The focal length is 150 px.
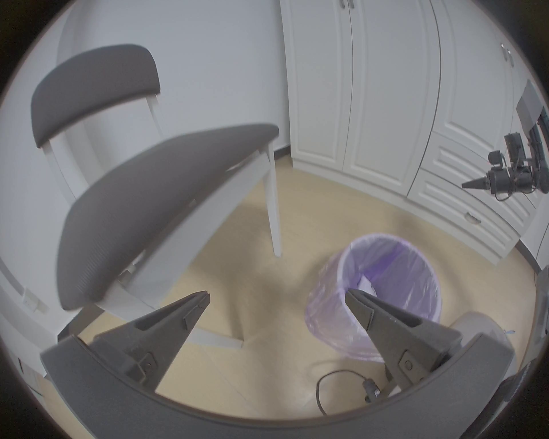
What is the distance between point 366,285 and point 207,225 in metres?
0.422

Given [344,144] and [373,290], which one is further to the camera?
[344,144]

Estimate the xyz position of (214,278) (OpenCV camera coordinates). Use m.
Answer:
(-0.218, 0.210, 0.498)

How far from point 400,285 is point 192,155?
474mm

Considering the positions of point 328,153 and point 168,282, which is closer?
point 168,282

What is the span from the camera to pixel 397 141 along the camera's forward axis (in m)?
0.517

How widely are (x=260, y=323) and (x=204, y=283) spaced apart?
247 millimetres

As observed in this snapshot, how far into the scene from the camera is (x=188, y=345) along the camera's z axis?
331mm

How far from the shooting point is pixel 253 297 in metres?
0.443

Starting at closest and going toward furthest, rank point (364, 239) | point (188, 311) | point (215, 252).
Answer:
point (188, 311) < point (364, 239) < point (215, 252)

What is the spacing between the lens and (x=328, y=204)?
29.59 inches

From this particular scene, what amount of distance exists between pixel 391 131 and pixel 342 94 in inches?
11.85

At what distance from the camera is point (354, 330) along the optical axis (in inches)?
6.85

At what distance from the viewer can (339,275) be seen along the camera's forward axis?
0.235 m

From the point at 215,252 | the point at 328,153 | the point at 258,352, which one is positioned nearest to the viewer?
the point at 258,352

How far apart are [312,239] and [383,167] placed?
0.545 metres

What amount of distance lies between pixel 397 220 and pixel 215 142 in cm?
85.0

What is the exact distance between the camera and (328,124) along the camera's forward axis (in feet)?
2.323

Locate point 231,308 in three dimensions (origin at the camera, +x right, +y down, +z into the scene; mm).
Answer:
(-133, 277, 421)

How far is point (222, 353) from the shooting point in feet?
1.051

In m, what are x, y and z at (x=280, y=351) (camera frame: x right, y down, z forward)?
(0.018, 0.356, 0.323)

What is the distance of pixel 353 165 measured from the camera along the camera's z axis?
0.756 metres

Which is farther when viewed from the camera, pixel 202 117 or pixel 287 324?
pixel 202 117
